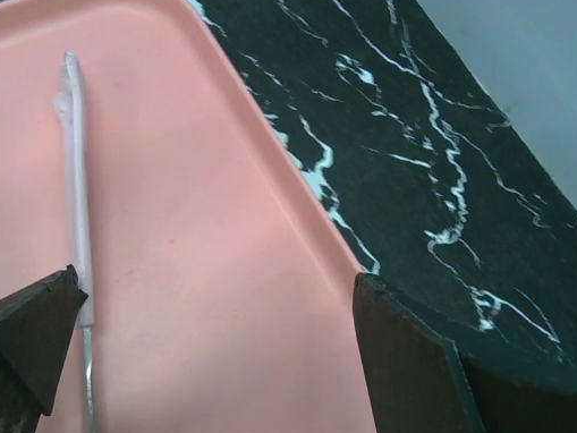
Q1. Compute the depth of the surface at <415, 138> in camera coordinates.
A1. about 22.9 centimetres

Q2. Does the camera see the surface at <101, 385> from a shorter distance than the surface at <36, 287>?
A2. nope

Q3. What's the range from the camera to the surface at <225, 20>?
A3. about 22.2 centimetres

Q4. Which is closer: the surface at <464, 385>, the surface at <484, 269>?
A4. the surface at <464, 385>

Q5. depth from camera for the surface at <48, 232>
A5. about 16.7 centimetres

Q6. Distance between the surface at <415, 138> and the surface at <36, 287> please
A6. about 17.1 centimetres

